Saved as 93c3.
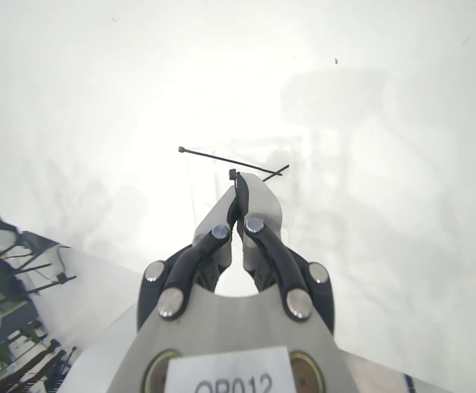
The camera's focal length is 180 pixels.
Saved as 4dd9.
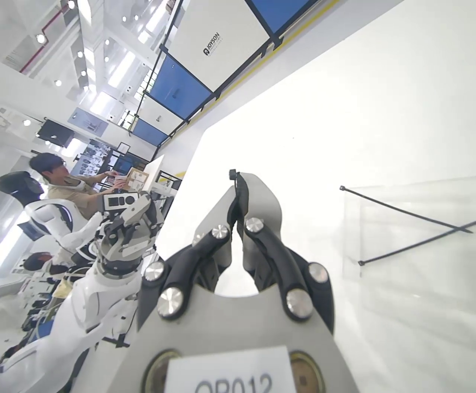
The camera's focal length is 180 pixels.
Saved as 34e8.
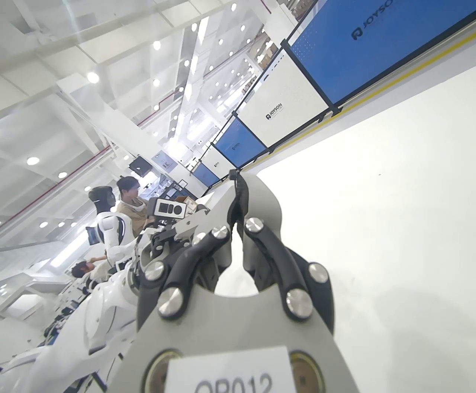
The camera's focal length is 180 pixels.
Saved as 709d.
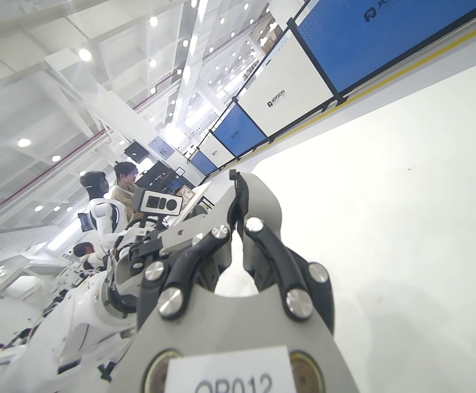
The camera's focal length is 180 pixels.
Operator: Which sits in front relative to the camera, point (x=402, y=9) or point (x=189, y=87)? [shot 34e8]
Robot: Point (x=402, y=9)
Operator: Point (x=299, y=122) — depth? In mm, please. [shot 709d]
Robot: 2775 millimetres
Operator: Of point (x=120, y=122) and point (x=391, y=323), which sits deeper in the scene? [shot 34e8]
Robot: Point (x=120, y=122)
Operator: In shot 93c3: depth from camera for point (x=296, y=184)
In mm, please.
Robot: 165 millimetres
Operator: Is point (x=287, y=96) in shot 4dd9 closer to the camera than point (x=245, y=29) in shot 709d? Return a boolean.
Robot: True
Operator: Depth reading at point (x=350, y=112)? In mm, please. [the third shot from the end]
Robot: 271 millimetres
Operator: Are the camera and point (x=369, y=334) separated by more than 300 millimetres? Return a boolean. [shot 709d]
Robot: False
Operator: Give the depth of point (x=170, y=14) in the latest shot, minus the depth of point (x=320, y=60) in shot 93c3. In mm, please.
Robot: 5263 millimetres
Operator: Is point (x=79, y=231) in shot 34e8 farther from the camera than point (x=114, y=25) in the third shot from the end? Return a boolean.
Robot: True
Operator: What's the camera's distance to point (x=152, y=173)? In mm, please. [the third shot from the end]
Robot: 1585 millimetres
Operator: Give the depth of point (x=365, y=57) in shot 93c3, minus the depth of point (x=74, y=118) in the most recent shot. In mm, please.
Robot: -5237 millimetres
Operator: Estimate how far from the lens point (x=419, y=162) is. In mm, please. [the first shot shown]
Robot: 129 millimetres
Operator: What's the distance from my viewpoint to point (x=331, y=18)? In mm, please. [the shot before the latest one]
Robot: 1675 millimetres
